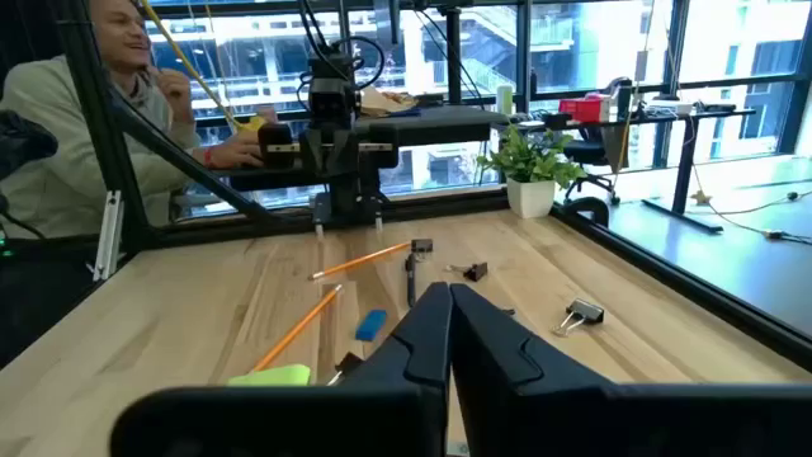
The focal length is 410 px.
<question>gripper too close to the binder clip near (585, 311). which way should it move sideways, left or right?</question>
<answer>Left</answer>
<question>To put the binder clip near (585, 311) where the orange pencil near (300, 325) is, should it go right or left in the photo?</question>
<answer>Left</answer>
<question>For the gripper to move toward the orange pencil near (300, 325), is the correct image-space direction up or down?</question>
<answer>Down</answer>
